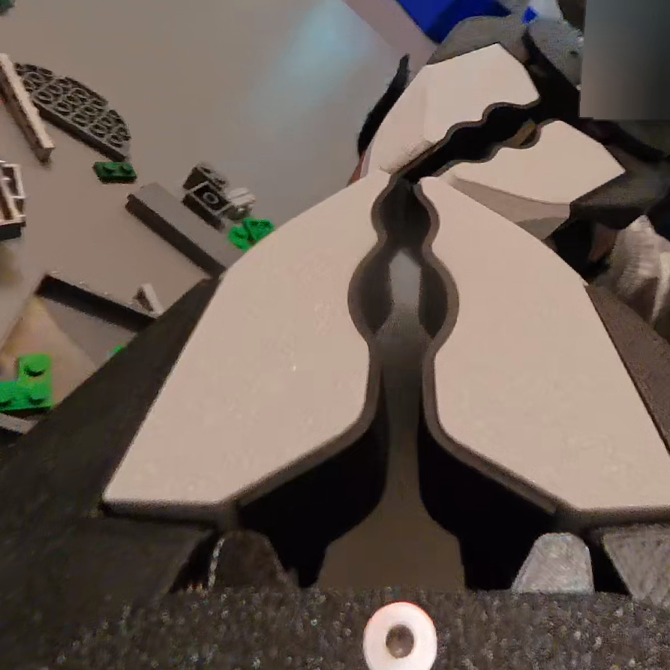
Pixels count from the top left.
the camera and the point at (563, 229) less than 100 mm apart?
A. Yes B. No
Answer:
B.
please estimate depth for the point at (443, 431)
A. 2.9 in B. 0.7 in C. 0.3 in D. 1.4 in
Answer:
A.
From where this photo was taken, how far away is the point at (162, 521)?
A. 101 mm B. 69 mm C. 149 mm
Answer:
B.
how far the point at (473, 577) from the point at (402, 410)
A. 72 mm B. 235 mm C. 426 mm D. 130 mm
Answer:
A.
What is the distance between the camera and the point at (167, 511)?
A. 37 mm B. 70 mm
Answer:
B.
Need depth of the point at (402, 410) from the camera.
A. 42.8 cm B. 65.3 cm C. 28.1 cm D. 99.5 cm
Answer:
C.
